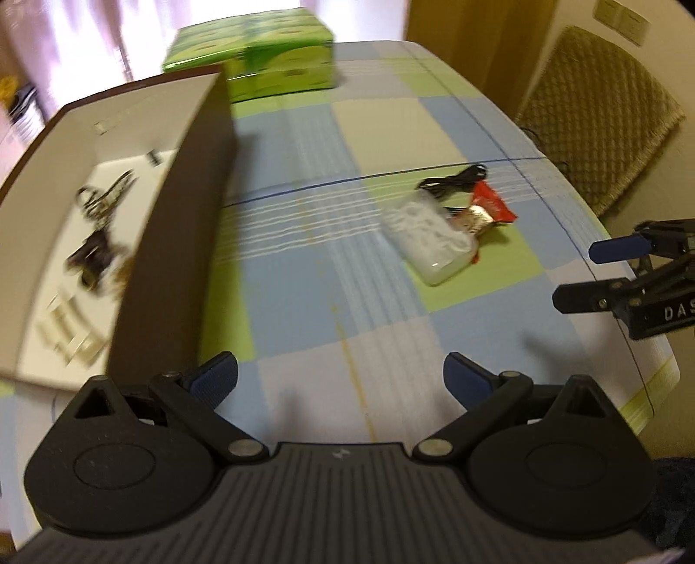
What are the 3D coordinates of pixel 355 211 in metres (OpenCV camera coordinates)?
(0.014, -0.065, 0.323)

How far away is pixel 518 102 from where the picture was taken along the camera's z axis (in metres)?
0.864

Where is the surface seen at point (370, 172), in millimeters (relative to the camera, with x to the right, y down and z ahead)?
(33, -117, 354)

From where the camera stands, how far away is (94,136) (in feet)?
1.039

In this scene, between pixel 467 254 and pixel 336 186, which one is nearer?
pixel 467 254

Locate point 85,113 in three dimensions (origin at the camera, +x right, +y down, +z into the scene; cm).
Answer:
(-33.3, -21.1, 28.2)

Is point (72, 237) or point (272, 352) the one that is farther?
point (72, 237)

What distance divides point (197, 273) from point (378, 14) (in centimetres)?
84.9

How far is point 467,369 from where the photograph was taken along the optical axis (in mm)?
109

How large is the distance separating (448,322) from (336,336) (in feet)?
0.311

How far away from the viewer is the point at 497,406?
73 millimetres

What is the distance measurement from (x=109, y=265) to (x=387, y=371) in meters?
0.262

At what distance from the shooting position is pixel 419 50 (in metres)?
0.587

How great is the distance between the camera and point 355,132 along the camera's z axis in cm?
39.5

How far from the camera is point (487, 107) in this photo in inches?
18.31

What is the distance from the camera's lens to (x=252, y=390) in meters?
0.224

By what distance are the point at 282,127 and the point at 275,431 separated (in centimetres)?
36.2

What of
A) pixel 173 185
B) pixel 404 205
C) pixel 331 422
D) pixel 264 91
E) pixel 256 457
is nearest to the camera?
pixel 256 457

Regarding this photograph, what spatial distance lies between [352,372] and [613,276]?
13.37 inches

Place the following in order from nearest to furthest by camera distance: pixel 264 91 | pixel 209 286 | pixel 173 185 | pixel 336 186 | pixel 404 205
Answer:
pixel 173 185, pixel 209 286, pixel 404 205, pixel 336 186, pixel 264 91

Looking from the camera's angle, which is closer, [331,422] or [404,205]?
[331,422]

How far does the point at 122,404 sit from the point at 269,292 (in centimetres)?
20.3

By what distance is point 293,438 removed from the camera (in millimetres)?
207
